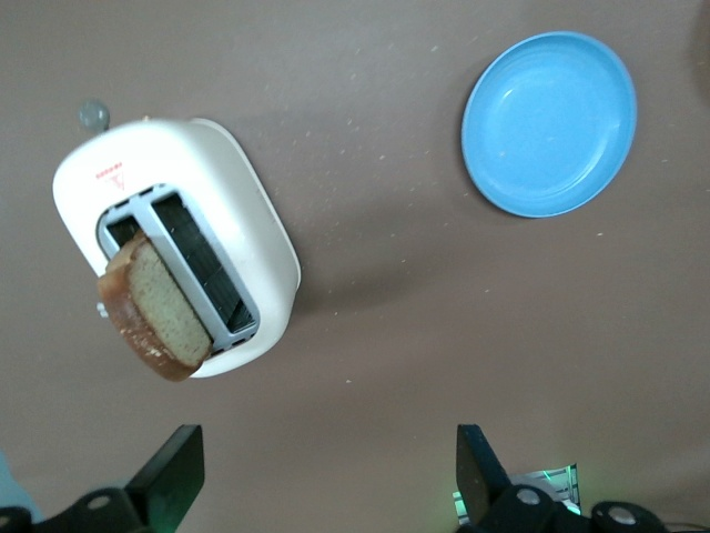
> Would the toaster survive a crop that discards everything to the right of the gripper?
yes
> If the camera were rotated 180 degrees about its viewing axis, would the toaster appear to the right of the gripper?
yes
